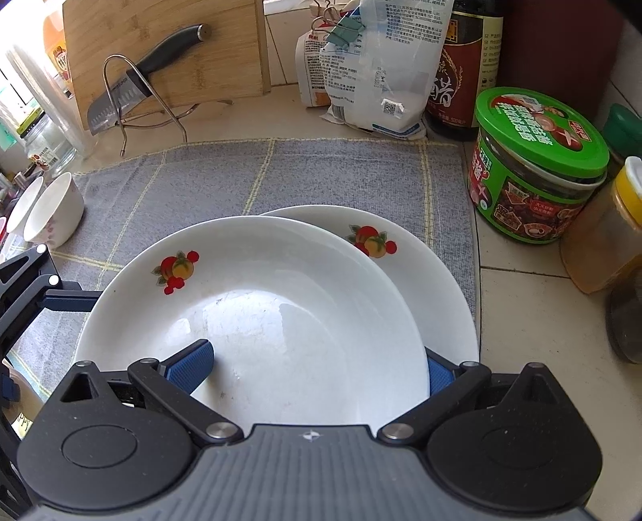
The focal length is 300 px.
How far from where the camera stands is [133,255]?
253 millimetres

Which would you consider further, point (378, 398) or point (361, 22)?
point (361, 22)

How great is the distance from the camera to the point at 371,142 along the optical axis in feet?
0.82

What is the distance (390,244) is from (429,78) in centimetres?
14.7

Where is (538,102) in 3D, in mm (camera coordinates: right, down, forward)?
(167, -126, 142)

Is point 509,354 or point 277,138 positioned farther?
point 277,138

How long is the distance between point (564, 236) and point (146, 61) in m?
0.42

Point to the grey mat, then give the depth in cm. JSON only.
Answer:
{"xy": [321, 172], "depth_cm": 24.5}

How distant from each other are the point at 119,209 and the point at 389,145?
0.994 feet

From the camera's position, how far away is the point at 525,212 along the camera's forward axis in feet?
0.51

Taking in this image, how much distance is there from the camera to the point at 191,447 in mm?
50

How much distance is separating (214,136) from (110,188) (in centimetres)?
16.0

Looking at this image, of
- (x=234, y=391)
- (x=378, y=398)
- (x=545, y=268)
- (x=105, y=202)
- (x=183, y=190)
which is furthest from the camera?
(x=105, y=202)

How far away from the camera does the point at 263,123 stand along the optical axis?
0.993ft

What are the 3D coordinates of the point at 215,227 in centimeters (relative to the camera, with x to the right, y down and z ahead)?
(-5.0, -2.4, 14.8)

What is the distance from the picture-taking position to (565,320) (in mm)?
150

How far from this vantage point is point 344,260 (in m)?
0.14

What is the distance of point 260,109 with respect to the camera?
319 millimetres
